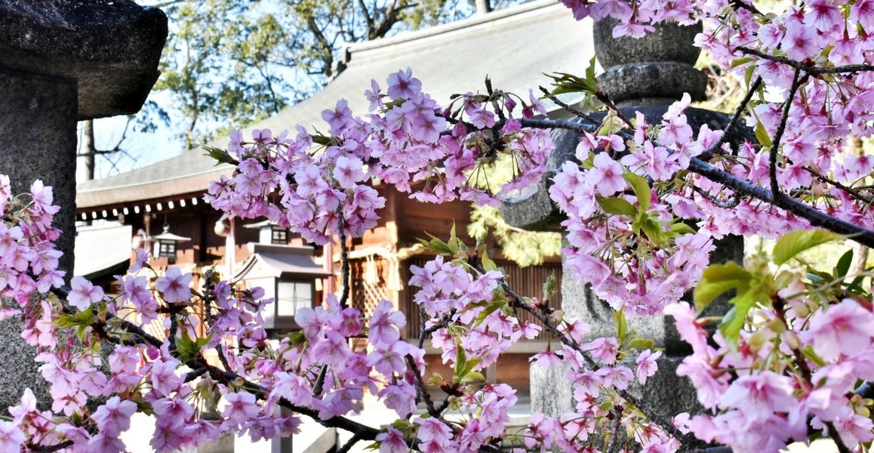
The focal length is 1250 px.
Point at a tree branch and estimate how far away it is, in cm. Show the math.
Position in the image: (343, 256)
Edges: (340, 204), (345, 307)
Size in pixels = sqrt((345 - 340)**2 + (307 - 204)**2) = 103 px
Actual size ~ 8.7 cm
Depth = focal length * actual size / size in pixels = 1250 * 8.7 / 103 = 105.6 cm
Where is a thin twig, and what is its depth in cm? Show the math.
Position in the image: (780, 134)
Edges: (770, 193), (796, 69)
Size in pixels = sqrt((796 - 770)**2 + (193 - 69)**2) = 127 px
Actual size ~ 10.3 cm
Depth = focal length * actual size / size in pixels = 1250 * 10.3 / 127 = 101.4 cm
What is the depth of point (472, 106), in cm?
115.0
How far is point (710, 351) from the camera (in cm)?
92.9
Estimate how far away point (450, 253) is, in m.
1.152
